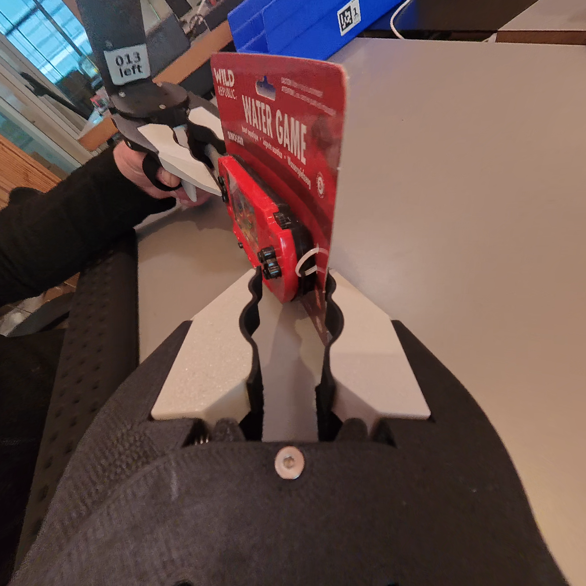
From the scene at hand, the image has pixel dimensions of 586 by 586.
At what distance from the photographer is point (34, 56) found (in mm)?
3885

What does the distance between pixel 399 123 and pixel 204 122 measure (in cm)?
20.6

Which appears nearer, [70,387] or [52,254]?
[70,387]

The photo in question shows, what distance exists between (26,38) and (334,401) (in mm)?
6737

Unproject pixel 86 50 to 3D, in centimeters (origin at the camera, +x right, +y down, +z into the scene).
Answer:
(-329.8, -387.9, 392.8)

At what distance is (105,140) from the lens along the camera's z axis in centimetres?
60.6

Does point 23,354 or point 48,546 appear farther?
point 23,354

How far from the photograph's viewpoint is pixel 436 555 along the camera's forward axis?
0.039 meters

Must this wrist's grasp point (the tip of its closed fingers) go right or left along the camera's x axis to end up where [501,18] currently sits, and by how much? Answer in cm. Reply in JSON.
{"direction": "right", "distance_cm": 24.1}

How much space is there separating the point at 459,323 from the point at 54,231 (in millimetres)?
469

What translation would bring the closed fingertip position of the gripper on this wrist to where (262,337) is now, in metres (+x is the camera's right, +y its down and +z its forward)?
(-0.026, 0.052, 0.053)

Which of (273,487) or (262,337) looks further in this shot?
(262,337)

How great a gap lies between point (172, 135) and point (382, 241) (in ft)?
0.716

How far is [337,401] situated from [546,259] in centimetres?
16.5

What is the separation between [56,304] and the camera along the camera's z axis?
57.2cm

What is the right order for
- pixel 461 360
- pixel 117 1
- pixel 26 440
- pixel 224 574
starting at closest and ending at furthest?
pixel 224 574
pixel 461 360
pixel 117 1
pixel 26 440

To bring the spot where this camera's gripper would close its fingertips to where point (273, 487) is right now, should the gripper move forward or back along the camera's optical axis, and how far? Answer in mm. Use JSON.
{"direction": "back", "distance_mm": 107}

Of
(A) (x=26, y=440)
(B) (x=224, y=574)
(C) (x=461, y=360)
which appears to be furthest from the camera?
(A) (x=26, y=440)

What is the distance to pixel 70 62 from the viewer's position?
401.7cm

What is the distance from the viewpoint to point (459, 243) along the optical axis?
174 millimetres

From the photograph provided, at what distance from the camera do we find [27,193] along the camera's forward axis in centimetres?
50.1

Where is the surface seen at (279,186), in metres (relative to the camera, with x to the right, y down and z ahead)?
(-0.008, -0.063, 0.146)

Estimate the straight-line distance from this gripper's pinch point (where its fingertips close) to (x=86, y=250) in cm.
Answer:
36.9

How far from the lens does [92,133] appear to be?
1.930 feet

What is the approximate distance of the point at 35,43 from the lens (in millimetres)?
3806

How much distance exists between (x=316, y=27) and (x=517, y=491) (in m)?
0.588

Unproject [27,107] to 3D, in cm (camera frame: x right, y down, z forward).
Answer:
(-363.9, -254.5, 337.5)
